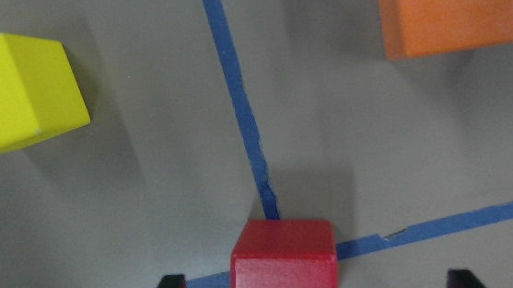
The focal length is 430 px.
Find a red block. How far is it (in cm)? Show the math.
Location: (283, 259)
Edge pixels: (231, 283), (337, 283)
Size in the image = 337 - 231 = 106 px
Real size ≈ 4.9 cm
Depth = focal length * real size / size in the image = 430 * 4.9 / 106 = 19.9 cm
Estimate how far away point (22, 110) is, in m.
0.195
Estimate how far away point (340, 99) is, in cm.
23.3
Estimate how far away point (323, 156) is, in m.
0.237
